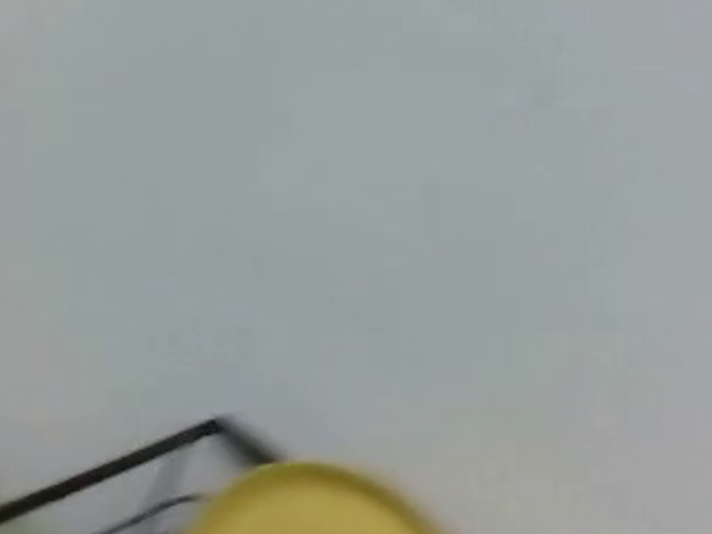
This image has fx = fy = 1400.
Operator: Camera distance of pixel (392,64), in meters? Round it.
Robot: 0.77
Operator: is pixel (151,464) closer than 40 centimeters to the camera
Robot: No.
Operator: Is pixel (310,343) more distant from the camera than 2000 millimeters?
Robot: No.
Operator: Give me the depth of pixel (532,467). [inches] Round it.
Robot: 30
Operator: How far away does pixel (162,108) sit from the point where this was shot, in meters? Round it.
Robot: 0.84
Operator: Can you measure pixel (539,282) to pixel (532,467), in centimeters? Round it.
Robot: 10
